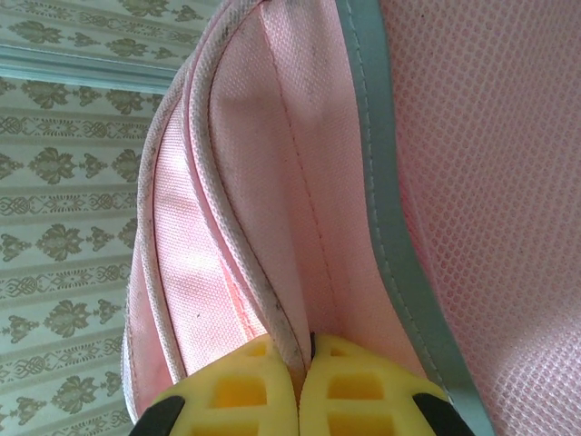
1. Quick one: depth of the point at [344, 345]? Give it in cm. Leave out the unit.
8.2
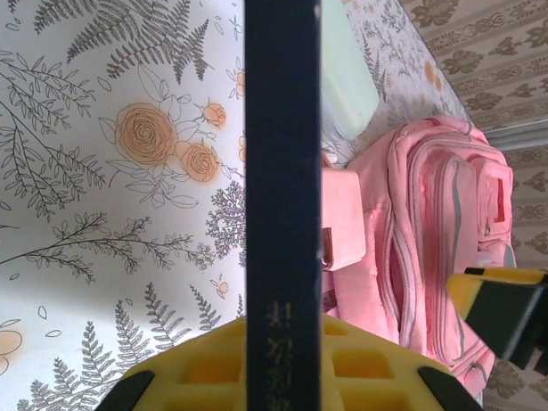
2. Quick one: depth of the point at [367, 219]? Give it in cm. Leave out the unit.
31.4
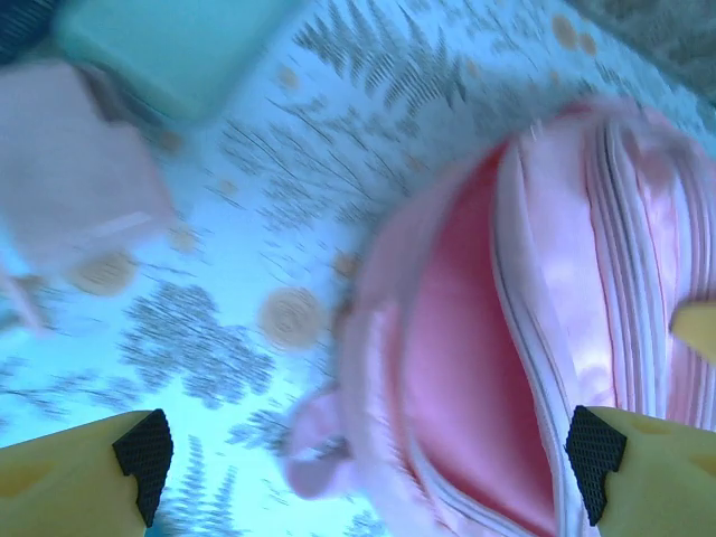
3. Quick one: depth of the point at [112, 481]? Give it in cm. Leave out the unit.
7.4
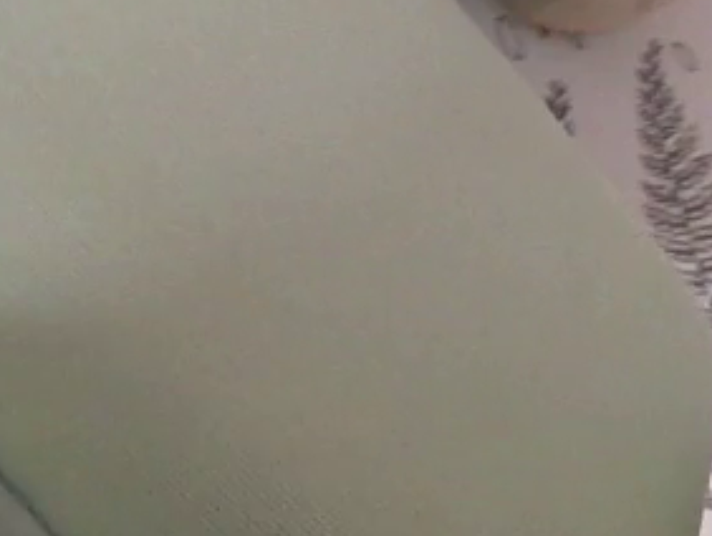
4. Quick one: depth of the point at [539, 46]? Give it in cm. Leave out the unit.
14.8
